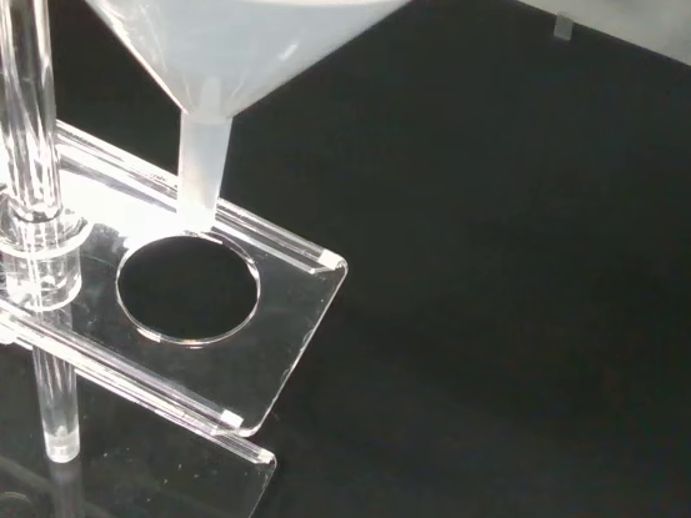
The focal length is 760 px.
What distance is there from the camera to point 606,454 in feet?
1.515

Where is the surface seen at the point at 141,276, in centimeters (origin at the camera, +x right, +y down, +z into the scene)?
(-6.4, 0.5, 23.7)

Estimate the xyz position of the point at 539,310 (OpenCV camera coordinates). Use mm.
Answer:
(131, 35, 523)

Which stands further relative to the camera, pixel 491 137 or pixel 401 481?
pixel 491 137

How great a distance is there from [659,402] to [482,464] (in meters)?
0.139

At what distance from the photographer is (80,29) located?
1.955 ft

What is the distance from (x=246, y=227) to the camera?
0.256 metres

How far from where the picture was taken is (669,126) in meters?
0.707

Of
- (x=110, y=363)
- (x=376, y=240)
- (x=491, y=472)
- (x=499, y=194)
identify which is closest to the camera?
(x=110, y=363)

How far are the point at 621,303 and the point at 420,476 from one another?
216mm

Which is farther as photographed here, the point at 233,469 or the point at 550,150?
the point at 550,150

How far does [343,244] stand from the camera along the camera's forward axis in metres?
0.519

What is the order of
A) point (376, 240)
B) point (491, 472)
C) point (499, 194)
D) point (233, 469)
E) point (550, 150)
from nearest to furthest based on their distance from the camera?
point (233, 469)
point (491, 472)
point (376, 240)
point (499, 194)
point (550, 150)

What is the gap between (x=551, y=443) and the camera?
1.500 ft

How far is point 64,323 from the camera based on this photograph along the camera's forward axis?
0.224 m

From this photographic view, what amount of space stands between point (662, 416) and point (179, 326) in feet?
1.214

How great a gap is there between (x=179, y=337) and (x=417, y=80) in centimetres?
48.4

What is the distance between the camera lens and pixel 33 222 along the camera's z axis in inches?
9.45

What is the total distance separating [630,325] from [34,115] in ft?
1.431

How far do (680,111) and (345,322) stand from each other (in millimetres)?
441

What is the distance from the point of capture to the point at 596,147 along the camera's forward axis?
661 millimetres

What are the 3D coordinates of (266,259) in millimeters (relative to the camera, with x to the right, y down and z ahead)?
(-26, 0, 252)

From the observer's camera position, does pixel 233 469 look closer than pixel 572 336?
Yes
